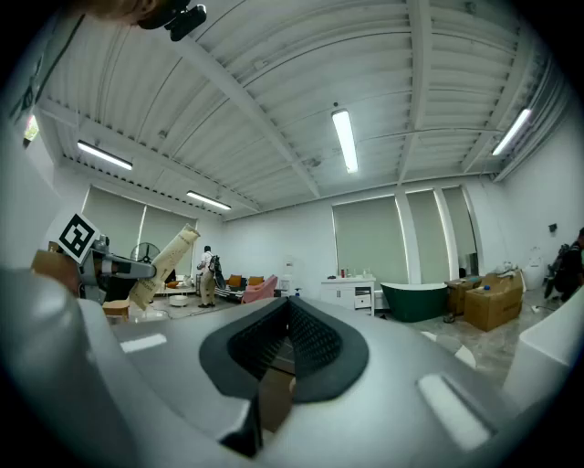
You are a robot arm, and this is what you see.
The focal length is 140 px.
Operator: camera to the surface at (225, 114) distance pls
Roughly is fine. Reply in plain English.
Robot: Looks like 1.7 m.
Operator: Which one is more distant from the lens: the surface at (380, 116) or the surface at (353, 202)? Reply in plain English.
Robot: It would be the surface at (353, 202).
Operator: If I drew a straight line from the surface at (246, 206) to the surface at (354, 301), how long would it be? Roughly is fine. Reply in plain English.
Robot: Roughly 4.2 m in a straight line.
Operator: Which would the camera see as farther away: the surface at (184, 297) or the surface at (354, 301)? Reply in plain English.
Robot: I'd go with the surface at (184, 297).
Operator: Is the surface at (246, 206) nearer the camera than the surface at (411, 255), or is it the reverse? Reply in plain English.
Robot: The surface at (411, 255), it seems.
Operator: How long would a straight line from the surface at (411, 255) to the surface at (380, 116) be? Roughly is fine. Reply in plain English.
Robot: They're about 3.2 m apart.
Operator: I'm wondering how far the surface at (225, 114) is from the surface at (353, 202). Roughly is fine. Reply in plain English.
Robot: They're about 3.8 m apart.
